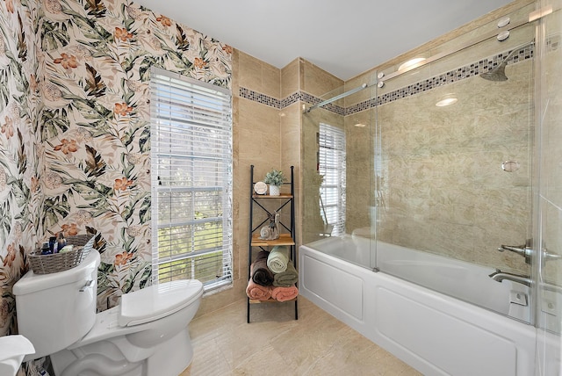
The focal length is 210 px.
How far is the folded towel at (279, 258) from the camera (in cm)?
170.2
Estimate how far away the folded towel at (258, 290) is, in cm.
168.0
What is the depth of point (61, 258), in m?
0.99
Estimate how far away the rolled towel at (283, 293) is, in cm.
169.7
